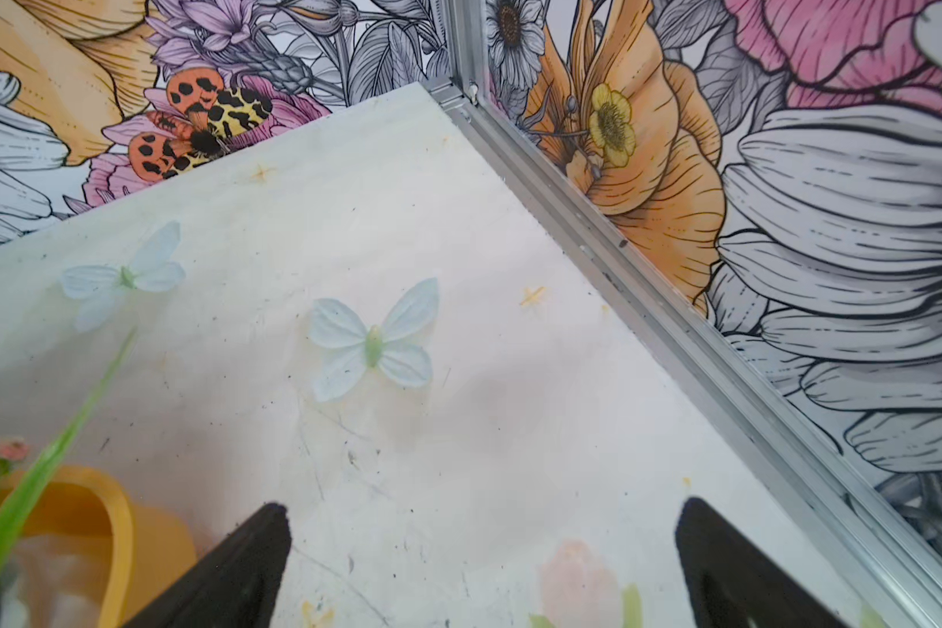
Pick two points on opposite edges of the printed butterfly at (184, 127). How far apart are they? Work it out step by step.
Physical size ≈ 13.5 cm
Edges: (135, 171), (230, 88)
Apparent size = sqrt((230 - 135)^2 + (171 - 88)^2) = 126 px
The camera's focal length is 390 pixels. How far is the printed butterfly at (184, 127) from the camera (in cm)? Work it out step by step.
Depth = focal length * physical size / apparent size = 390 * 13.5 / 126 = 41.8 cm
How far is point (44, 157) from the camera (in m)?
0.376
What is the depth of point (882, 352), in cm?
21.6
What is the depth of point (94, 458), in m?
0.259
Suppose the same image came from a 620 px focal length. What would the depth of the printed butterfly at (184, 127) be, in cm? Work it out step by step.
Depth = focal length * physical size / apparent size = 620 * 13.5 / 126 = 66.4 cm
